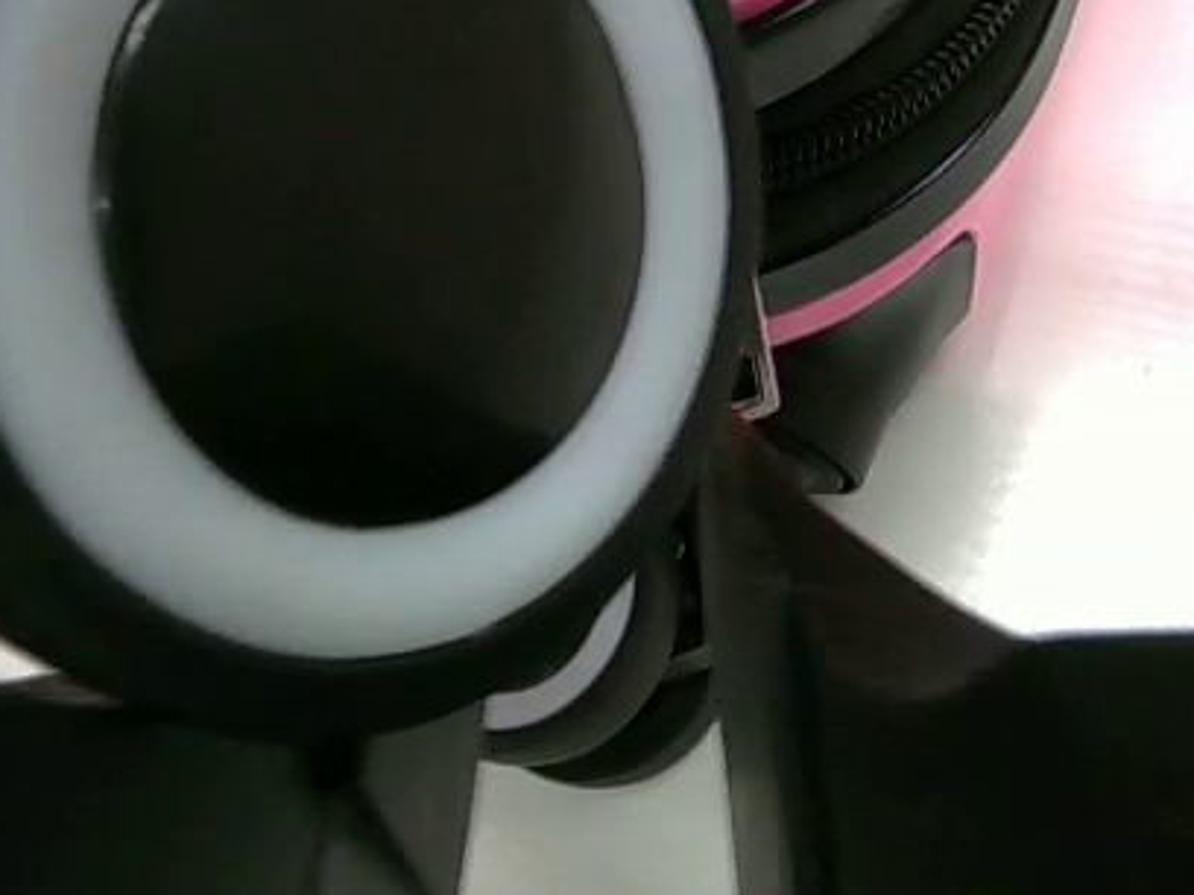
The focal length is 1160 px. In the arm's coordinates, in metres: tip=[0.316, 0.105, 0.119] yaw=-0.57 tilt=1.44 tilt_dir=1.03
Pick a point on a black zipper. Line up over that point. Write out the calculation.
Black zipper: pixel (823, 147)
Going straight down, the gripper lands at: (603, 435)
Offset right in the picture ≈ 0.034 m
Offset up in the picture ≈ 0.022 m
Picture right, in the arm's axes = (cos(yaw), sin(yaw)) = (cos(-0.57), sin(-0.57)) = (0.842, -0.540)
Picture up, in the arm's axes = (-sin(yaw), cos(yaw)) = (0.540, 0.842)
Move = offset right * picture right + offset up * picture up = 0.034 * (0.842, -0.540) + 0.022 * (0.540, 0.842) = (0.041, 0.000) m
Goal = tip + move = (0.316, 0.105) + (0.041, 0.000) = (0.357, 0.105) m
Length of the move = sqrt(0.041^2 + 0.000^2) = 0.041 m
Lined up to begin with (within 0.02 m)? 0.041 >= 0.02, so no
